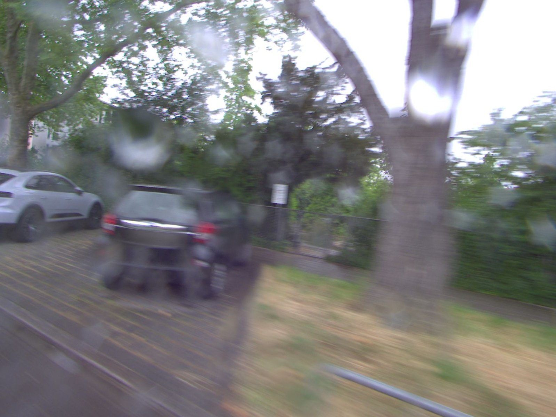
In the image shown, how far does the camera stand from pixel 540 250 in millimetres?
6626

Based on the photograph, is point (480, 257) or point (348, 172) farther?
point (348, 172)

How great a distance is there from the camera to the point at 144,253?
14.7 ft

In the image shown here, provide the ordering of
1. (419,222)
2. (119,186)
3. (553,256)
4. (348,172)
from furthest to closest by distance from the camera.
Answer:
1. (119,186)
2. (348,172)
3. (553,256)
4. (419,222)

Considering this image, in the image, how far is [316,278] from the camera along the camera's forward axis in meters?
6.66

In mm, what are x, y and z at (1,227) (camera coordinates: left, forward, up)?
(5814, 7550, -392)

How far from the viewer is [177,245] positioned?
462cm

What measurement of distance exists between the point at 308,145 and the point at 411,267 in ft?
21.8

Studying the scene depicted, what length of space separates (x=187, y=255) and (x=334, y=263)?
5449mm

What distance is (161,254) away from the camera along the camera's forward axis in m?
4.56

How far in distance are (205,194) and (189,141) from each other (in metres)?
2.34

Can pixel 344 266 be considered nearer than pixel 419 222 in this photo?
No

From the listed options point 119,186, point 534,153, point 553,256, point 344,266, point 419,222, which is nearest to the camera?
point 419,222

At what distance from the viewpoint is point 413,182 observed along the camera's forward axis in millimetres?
3980

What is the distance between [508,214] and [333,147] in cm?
452

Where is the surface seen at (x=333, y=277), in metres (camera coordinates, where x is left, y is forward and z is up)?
(-1.13, 6.89, -1.36)

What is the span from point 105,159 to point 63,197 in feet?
24.5

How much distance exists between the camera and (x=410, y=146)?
408 cm

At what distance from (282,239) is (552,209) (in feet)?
21.7

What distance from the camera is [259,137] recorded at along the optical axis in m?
11.9

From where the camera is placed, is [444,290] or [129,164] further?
[129,164]

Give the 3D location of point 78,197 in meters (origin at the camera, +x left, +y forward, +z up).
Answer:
(5.68, 10.16, 0.30)

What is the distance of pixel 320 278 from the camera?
6504 mm
